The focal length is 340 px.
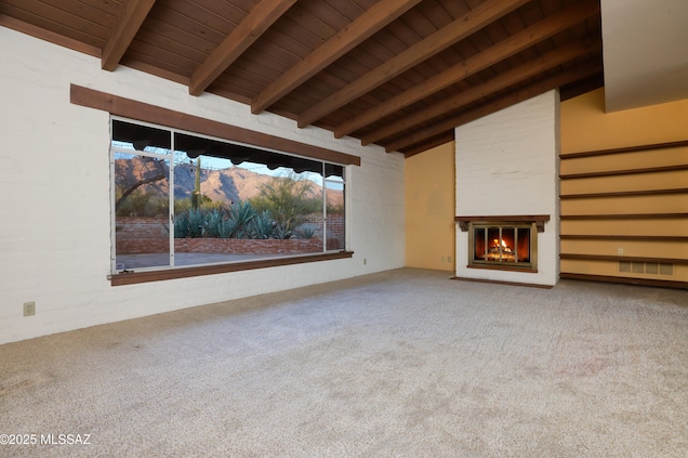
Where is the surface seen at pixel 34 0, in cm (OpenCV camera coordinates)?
(-244, -180, 265)

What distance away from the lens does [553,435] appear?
1.57 m

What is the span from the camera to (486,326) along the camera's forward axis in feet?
10.6

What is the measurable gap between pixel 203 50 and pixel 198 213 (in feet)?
6.15

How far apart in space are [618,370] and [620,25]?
289 cm

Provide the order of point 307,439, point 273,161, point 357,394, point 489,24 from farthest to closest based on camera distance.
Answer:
point 273,161
point 489,24
point 357,394
point 307,439

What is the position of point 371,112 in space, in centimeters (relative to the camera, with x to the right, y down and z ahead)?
(44, -188, 541)

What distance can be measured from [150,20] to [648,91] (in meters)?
6.01

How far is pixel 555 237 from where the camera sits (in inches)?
213

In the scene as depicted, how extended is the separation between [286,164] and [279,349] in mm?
3340

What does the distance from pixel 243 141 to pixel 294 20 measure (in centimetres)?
176

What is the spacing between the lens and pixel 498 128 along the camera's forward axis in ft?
19.4

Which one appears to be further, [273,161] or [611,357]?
[273,161]

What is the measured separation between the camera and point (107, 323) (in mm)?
3332

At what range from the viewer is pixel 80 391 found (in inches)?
79.1

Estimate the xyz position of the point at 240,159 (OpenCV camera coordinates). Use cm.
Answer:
(-145, -97, 472)

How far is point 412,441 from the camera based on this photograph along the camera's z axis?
154 cm

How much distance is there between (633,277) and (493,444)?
5359 millimetres

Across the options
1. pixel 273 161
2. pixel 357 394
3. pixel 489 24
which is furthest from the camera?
pixel 273 161

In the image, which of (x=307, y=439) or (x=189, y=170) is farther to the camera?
(x=189, y=170)

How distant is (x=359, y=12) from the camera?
3.27 meters

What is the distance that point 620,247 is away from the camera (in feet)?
17.7

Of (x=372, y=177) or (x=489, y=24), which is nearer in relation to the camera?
(x=489, y=24)
